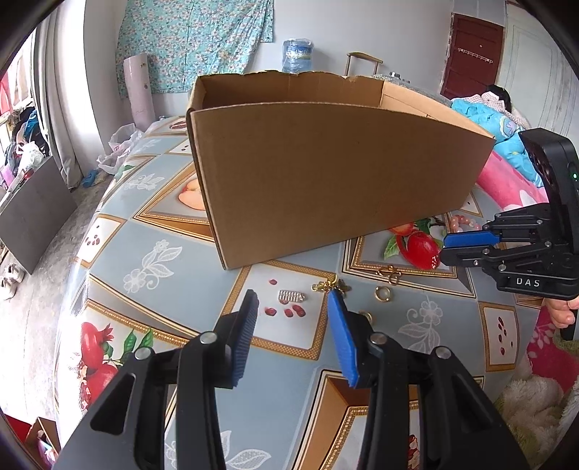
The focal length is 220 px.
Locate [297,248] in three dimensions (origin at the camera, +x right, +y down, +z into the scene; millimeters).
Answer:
(6, 4, 163)

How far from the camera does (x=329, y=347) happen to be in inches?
4.82

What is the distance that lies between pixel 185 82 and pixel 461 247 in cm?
206.1

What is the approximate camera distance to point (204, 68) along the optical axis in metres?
1.309

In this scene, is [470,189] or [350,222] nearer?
[350,222]

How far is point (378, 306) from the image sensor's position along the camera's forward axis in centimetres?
14.2

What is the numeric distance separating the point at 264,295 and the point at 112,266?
13.8 centimetres

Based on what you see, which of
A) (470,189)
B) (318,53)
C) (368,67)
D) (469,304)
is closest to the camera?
(469,304)

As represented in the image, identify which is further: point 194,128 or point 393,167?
point 393,167

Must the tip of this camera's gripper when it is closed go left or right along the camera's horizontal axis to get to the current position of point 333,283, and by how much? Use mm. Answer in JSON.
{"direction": "right", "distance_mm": 30}

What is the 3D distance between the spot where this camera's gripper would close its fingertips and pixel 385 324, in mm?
67

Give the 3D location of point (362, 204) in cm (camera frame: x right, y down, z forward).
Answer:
(5.1, -2.7, 15.0)

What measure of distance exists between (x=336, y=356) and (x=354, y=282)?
0.056 metres

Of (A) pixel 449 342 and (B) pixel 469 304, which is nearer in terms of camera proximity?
(A) pixel 449 342

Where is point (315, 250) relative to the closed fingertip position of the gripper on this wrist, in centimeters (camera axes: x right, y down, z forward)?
(2.0, -2.9, 4.2)

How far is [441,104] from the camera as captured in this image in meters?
0.197

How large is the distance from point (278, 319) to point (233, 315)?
4.9 cm

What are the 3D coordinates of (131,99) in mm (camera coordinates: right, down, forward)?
(-1219, -1108, 1106)

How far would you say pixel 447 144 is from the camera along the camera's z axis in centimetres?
12.6

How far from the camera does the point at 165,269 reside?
0.152 m

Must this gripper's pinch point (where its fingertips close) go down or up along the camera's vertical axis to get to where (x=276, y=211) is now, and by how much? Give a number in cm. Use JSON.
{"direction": "up", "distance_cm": 5.3}

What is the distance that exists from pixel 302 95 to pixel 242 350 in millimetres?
312

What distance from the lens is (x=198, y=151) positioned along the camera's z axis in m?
0.085

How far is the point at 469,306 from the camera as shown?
13.8cm

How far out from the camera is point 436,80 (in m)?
1.801

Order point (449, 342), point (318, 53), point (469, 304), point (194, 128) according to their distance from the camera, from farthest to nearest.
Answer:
point (318, 53)
point (469, 304)
point (449, 342)
point (194, 128)

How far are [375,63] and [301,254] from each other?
250.0 centimetres
